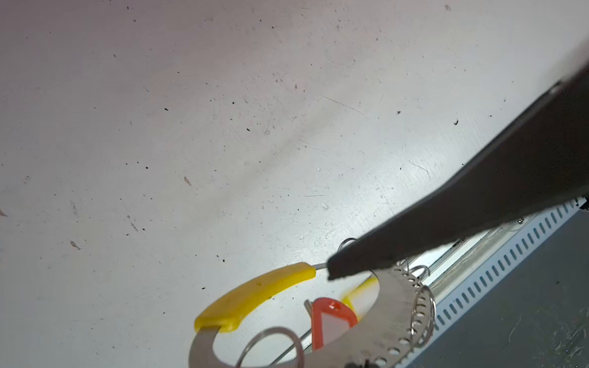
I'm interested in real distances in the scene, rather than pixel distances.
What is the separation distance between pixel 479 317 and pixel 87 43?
0.535 metres

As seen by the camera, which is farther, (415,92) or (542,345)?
(542,345)

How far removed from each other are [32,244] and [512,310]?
1.868ft

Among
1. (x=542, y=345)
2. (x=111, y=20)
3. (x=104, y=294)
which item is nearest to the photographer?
(x=111, y=20)

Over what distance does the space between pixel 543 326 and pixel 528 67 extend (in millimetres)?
344

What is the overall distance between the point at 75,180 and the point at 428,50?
39.2 centimetres

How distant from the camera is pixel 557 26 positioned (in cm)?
37.1

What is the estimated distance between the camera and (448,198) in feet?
0.184

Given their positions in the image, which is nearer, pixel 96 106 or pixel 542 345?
pixel 96 106

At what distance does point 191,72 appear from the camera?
36.6cm

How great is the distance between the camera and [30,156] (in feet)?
1.217

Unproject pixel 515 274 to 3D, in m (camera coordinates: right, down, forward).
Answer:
(0.308, 0.118, 0.410)

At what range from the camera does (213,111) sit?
371 mm

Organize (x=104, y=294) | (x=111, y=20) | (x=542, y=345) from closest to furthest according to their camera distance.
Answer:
(x=111, y=20) < (x=104, y=294) < (x=542, y=345)

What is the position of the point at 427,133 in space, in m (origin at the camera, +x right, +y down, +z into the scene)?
(0.162, -0.057, 0.383)

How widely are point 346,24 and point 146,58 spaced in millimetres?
203

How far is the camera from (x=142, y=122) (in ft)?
1.214

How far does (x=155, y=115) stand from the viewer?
1.212 feet

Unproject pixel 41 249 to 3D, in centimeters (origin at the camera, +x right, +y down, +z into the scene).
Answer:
(-24.3, 6.2, 38.3)

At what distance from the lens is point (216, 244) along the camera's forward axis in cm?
39.0

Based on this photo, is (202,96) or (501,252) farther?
(501,252)

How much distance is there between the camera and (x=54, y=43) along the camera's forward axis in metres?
0.359

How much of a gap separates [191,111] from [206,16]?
0.290 feet
